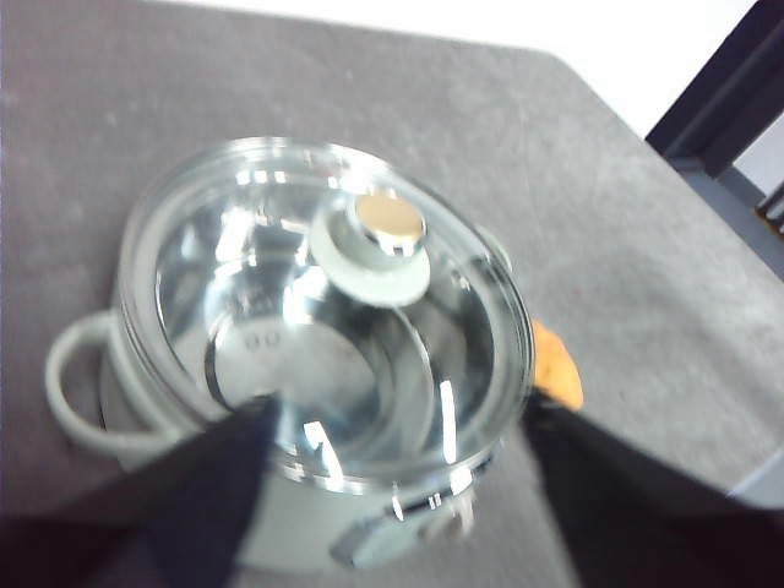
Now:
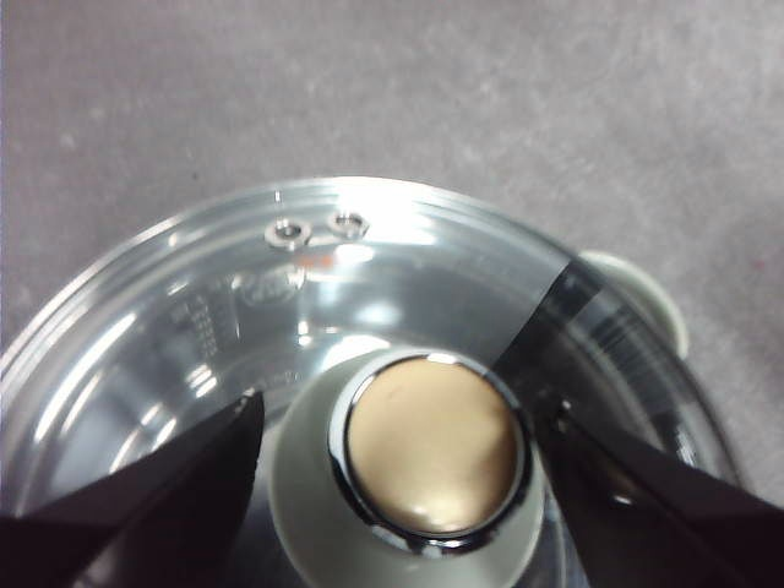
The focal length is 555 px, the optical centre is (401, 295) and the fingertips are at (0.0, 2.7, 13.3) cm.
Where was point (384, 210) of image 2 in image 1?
[358, 167]
